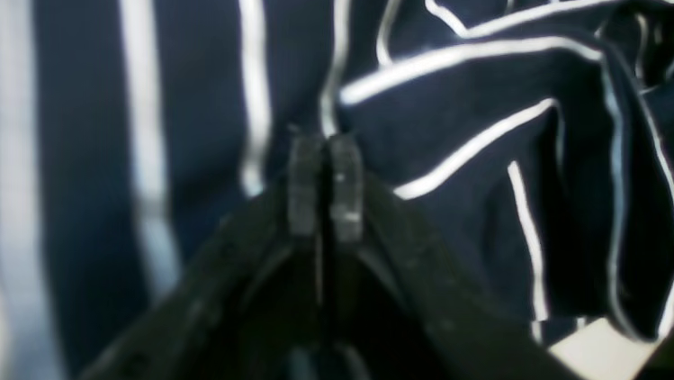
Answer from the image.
**Camera-to-spot at pixel [110, 43] range?**
approx. 0.128 m

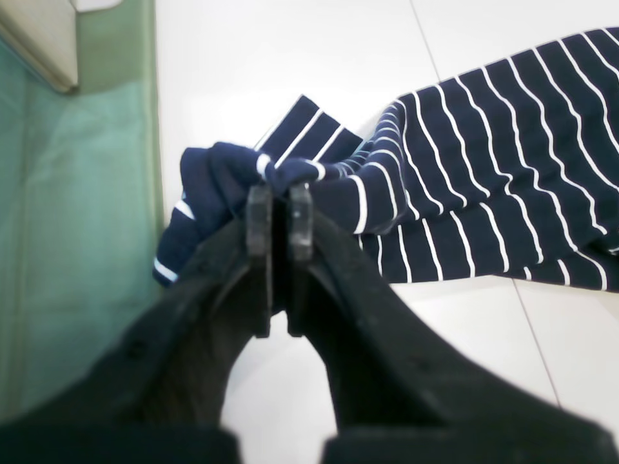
**Camera-to-t-shirt seen at [507, 161] range?**
approx. 0.337 m

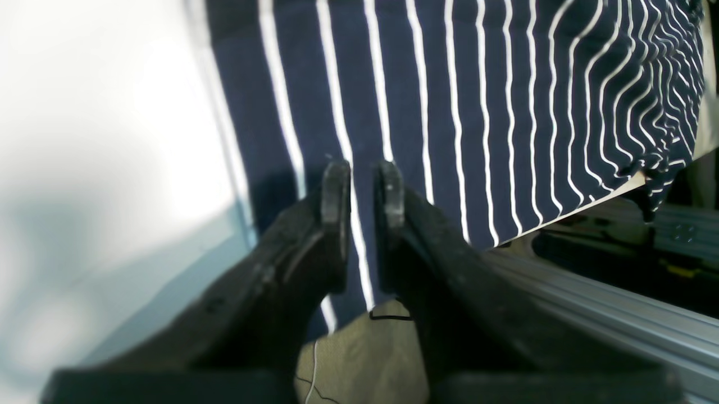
**Camera-to-spot at pixel [283, 139] range?**
approx. 0.138 m

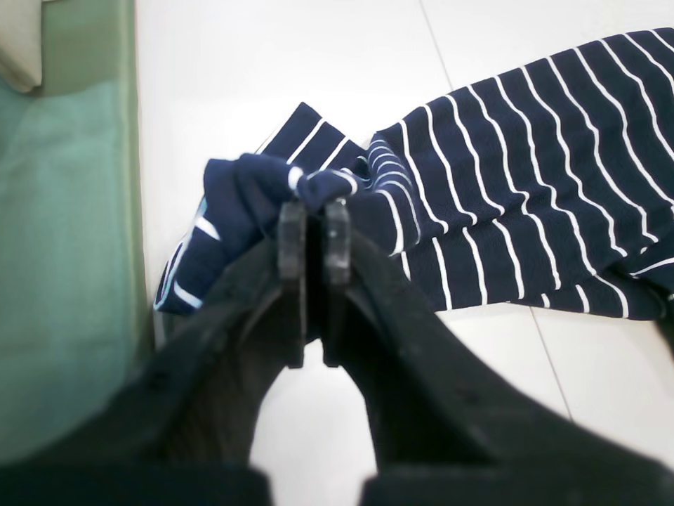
**Camera-to-t-shirt seen at [564, 176] range?**
approx. 0.340 m

